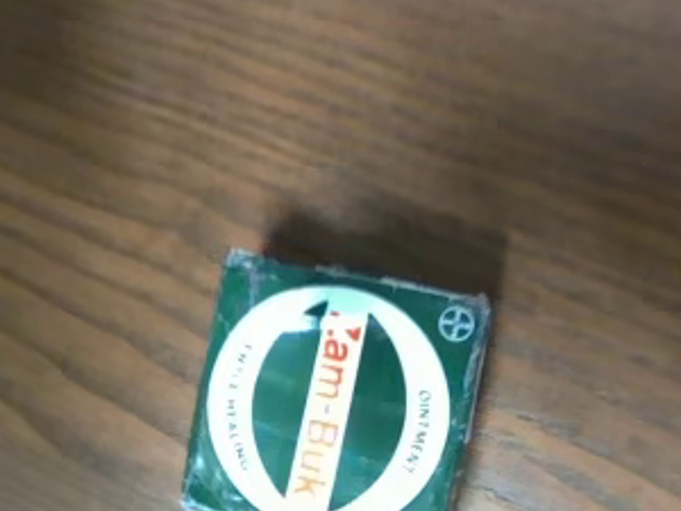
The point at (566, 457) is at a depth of 178 millimetres.
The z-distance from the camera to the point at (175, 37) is 213 millimetres.
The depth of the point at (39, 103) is 221 millimetres.
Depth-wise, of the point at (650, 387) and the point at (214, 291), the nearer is the point at (650, 387).
